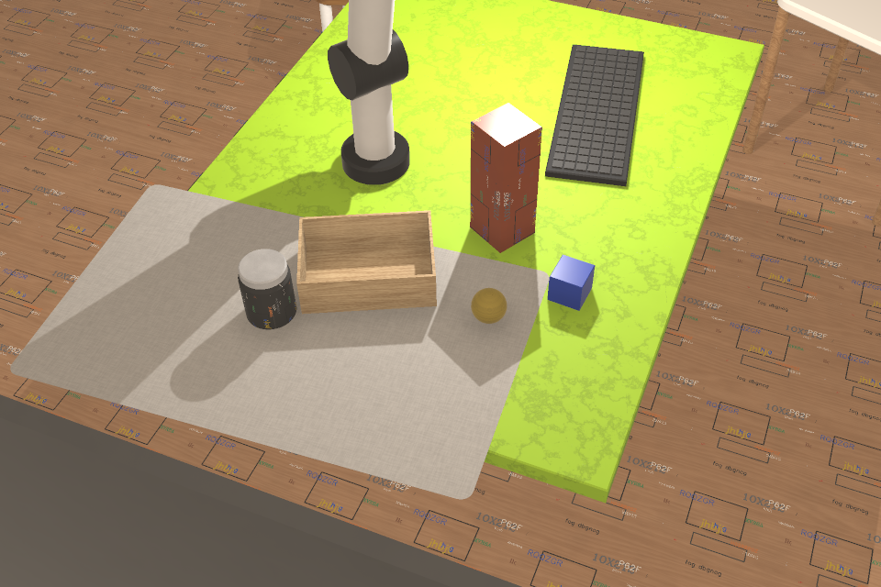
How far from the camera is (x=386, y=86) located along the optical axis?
1.566 metres

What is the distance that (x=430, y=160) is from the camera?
170.5 cm

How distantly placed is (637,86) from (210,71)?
5.219ft

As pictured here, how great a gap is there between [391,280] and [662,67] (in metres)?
0.740

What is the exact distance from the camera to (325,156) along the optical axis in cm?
171.7

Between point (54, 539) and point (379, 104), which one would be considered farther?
point (379, 104)

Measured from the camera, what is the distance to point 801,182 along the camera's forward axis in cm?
264.5

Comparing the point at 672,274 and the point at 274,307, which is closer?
the point at 274,307

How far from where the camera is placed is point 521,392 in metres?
1.384

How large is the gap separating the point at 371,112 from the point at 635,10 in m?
1.847

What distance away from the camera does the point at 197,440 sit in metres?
2.143

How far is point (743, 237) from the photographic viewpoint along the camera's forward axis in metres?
2.518

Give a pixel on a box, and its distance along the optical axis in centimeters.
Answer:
(504, 176), 144.7 centimeters

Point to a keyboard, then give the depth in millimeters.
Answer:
(596, 116), 1755 millimeters

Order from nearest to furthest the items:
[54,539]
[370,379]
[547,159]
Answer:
[54,539]
[370,379]
[547,159]

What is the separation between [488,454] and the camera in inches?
52.25

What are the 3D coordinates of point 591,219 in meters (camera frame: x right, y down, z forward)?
(0.233, -0.114, 1.605)

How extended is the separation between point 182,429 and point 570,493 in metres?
0.809

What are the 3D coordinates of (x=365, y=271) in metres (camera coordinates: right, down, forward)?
(-0.110, -0.032, 1.533)
